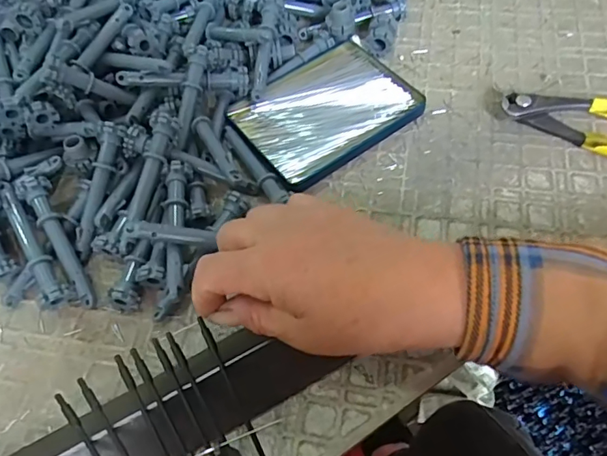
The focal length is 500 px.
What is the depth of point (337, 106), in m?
0.38
